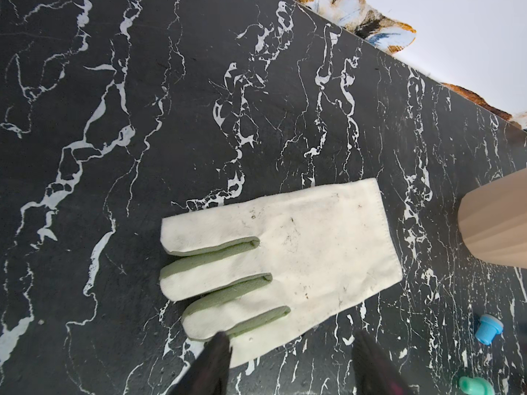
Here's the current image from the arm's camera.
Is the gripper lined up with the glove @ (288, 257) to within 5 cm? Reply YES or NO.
NO.

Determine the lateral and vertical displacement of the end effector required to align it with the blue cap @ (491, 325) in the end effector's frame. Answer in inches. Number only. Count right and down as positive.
[10.9, 8.2]

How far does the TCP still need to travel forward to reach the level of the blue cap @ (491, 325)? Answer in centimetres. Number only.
17.3

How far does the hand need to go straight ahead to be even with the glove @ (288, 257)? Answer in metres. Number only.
0.140

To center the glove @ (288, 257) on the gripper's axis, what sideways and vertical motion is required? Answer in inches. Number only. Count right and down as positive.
[-0.2, 2.8]

